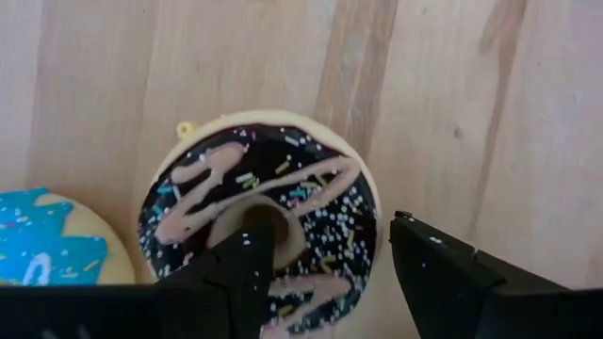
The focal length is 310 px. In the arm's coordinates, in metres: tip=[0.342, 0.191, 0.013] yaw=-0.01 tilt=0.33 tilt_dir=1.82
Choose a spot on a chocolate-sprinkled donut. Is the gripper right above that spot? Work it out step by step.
Chocolate-sprinkled donut: at (330, 224)
Going straight down, the gripper lands at: (332, 222)
Offset right in the image ≈ -0.001 m
Offset up in the image ≈ 0.002 m
Image right, in the arm's axes = (cos(yaw), sin(yaw)) = (cos(-0.01), sin(-0.01)) = (1.000, -0.010)
Image up, in the arm's axes = (-sin(yaw), cos(yaw)) = (0.010, 1.000)
Move = offset right · image right + offset up · image up = -0.001 · (1.000, -0.010) + 0.002 · (0.010, 1.000) = (-0.001, 0.002) m
New position = tip + move = (0.342, 0.191) + (-0.001, 0.002) = (0.341, 0.193) m
Distance to move = √((-0.001)² + 0.002²) = 0.002 m
Lined up (within 0.02 m)? 0.002 < 0.02, so yes
